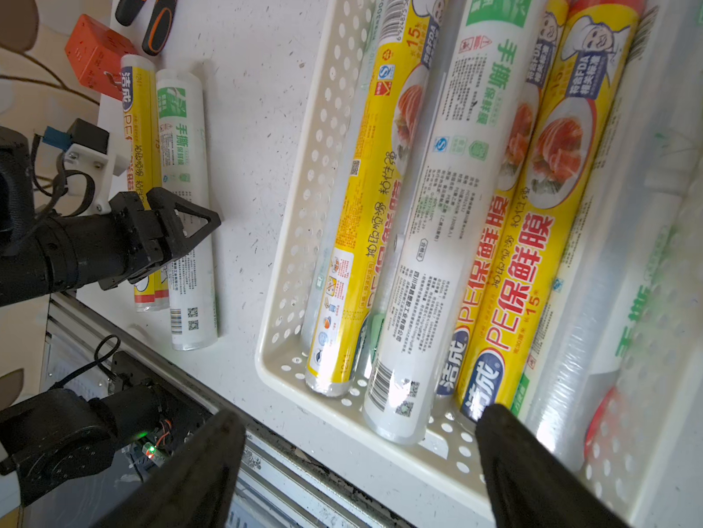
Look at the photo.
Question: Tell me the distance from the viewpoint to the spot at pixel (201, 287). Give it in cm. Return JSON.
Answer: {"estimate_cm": 34.9}

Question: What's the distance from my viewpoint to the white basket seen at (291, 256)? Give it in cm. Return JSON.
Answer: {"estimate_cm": 25.0}

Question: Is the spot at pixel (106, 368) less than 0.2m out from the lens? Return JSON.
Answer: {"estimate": false}

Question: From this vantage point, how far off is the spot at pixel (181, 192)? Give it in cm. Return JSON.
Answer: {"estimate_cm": 34.9}

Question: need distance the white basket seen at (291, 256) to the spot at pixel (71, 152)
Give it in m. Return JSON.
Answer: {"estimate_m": 0.226}

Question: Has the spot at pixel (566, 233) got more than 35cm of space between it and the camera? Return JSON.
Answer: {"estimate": false}

